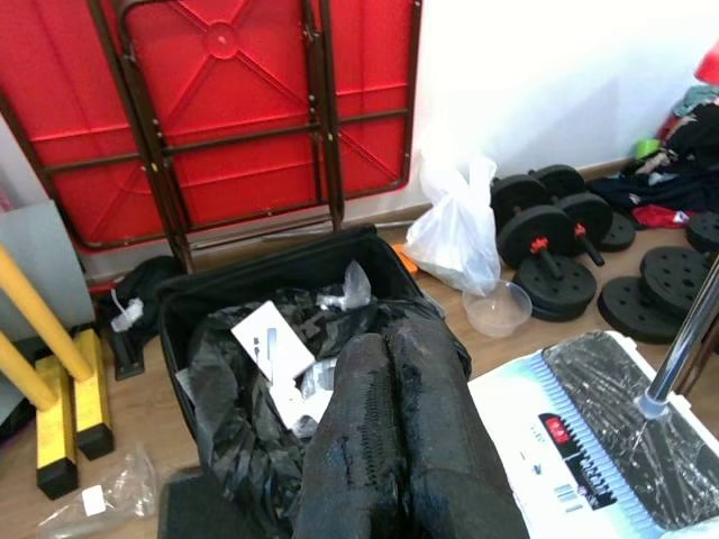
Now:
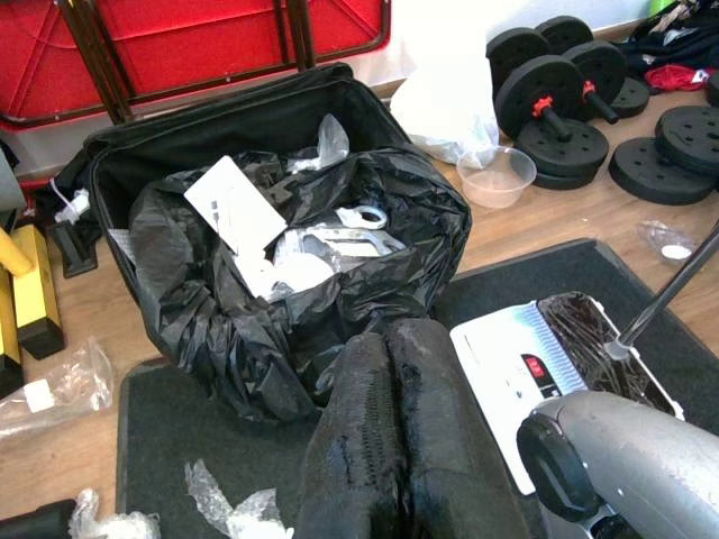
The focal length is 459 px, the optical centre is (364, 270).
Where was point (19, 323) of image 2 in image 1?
[79, 428]
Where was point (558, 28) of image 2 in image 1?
[555, 175]
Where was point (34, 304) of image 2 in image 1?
[92, 410]
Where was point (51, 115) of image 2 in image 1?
[121, 241]
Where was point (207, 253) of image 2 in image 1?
[246, 380]
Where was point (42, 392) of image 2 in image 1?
[96, 497]
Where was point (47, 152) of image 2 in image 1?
[111, 263]
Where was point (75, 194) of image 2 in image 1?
[130, 303]
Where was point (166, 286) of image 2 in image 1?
[218, 424]
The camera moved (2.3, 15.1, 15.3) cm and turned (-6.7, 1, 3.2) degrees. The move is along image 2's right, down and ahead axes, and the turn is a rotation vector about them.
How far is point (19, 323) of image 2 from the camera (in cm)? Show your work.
In image 1: (79, 428)
Lens distortion: small
Without the rotation = (79, 428) rotated by (6.7, -1, -3.2) degrees = (85, 387)
Shift in x = 85 − 19 = 66 px
Pixels from centre = 85 − 364 = -279 px
Depth = (focal length × move right − pixels from centre × move ahead) / shift = (459 × 2.3 − (-279) × 15.3) / 66 = (1055.7 − (-4268.7)) / 66 = 5324.4 / 66 = 80.7 cm
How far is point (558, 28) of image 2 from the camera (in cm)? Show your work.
In image 1: (555, 175)
Lens distortion: small
Without the rotation = (555, 175) rotated by (6.7, -1, -3.2) degrees = (545, 108)
Shift in y = 108 − 28 = 80 px
Pixels from centre = 108 − 270 = -162 px
Depth = (focal length × move down − pixels from centre × move ahead) / shift = (459 × 15.1 − (-162) × 15.3) / 80 = (6930.9 − (-2478.6)) / 80 = 9409.5 / 80 = 117.6 cm
